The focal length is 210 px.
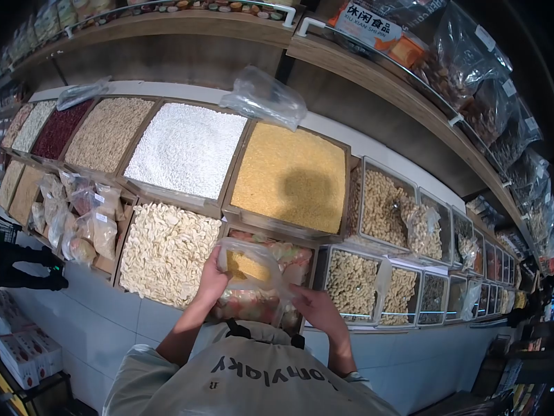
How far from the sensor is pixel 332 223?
0.58 m

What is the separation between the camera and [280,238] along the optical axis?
0.72m

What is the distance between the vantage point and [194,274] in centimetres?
61.8

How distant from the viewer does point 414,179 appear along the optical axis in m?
0.78

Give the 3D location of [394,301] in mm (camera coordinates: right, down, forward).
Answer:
(573, 439, 834)

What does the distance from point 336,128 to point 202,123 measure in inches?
19.19

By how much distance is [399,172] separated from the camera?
77.0cm

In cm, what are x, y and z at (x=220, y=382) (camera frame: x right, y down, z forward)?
(-8.5, 26.0, 23.0)

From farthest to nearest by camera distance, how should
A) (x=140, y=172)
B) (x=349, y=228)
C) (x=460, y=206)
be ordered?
1. (x=460, y=206)
2. (x=349, y=228)
3. (x=140, y=172)

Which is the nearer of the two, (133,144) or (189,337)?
(189,337)

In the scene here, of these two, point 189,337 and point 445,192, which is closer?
point 189,337

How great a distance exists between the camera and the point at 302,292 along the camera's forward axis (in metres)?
0.44

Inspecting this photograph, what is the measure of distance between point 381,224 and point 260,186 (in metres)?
0.46

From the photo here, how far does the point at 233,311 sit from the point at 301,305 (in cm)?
31.4

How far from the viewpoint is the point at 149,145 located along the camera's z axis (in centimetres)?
55.2

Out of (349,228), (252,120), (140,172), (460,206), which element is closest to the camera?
(140,172)

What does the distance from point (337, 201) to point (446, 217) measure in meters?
0.73

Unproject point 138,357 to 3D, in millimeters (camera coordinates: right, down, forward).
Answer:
(-277, 292, 272)

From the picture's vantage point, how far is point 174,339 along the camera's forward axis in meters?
0.36

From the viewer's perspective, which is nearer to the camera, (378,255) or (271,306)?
(271,306)

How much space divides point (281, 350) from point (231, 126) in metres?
0.65

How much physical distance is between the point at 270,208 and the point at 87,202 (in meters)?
0.70

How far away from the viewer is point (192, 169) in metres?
0.60
